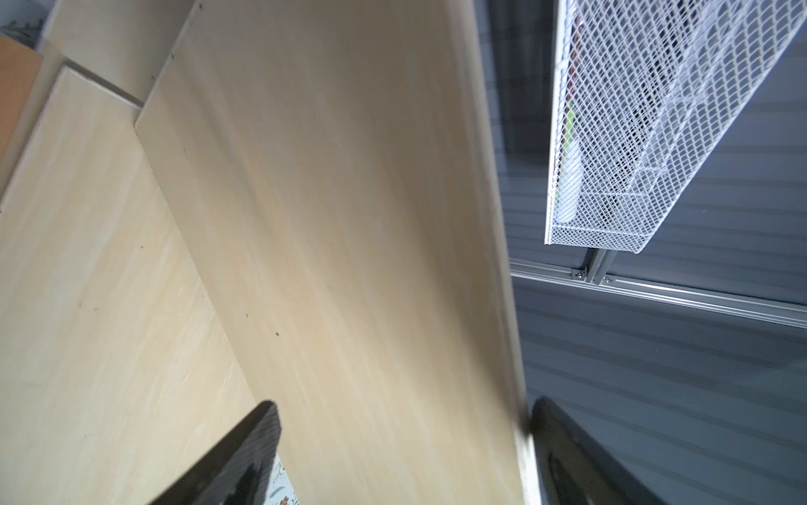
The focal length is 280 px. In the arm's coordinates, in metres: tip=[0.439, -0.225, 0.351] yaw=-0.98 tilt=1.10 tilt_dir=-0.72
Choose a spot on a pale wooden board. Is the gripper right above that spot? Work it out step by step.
Pale wooden board: pixel (124, 392)
Spot straight below the gripper: (88, 280)
Offset right in the image ≈ 0.005 m
Offset up in the image ≈ -0.100 m
Image right, in the arm's axes = (cos(yaw), sin(yaw)) = (cos(-0.98), sin(-0.98)) = (0.557, -0.830)
Image up, in the arm's axes = (-sin(yaw), cos(yaw)) = (0.830, 0.557)
Move = offset right × image right + offset up × image up = 0.005 × (0.557, -0.830) + (-0.100) × (0.830, 0.557) = (-0.080, -0.060) m
New position = tip + move = (0.439, -0.225) + (-0.080, -0.060) = (0.359, -0.285) m
Length of the move = √((-0.080)² + (-0.060)²) = 0.100 m
Lined up (within 0.02 m)? 0.100 ≥ 0.02, so no
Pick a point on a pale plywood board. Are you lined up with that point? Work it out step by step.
Pale plywood board: pixel (116, 37)
Spot straight below the gripper: (88, 280)
Offset right in the image ≈ 0.049 m
Offset up in the image ≈ 0.174 m
Image right, in the arm's axes = (cos(yaw), sin(yaw)) = (cos(-0.98), sin(-0.98)) = (0.557, -0.830)
Image up, in the arm's axes = (-sin(yaw), cos(yaw)) = (0.830, 0.557)
Move = offset right × image right + offset up × image up = 0.049 × (0.557, -0.830) + 0.174 × (0.830, 0.557) = (0.172, 0.056) m
New position = tip + move = (0.439, -0.225) + (0.172, 0.056) = (0.611, -0.169) m
Length of the move = √(0.172² + 0.056²) = 0.181 m
Lined up (within 0.02 m)? 0.181 ≥ 0.02, so no
